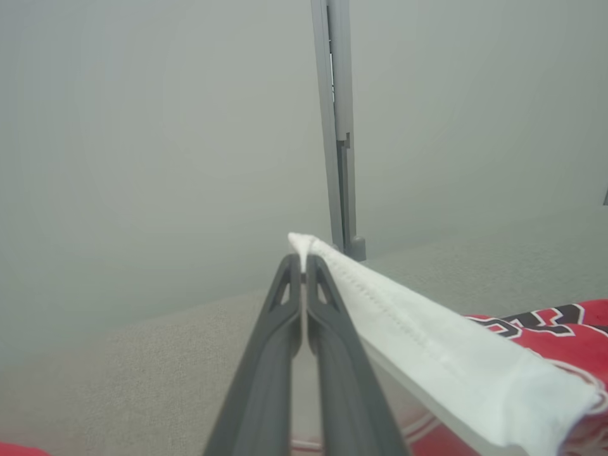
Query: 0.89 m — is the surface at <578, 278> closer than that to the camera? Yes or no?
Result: yes
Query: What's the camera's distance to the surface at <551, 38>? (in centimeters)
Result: 73.2 cm
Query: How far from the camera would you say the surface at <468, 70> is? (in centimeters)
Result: 70.5 cm
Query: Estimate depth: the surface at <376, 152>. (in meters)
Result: 0.723 m
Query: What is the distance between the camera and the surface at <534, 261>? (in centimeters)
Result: 41.1 cm
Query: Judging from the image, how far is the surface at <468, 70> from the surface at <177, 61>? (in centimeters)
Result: 61.7 cm
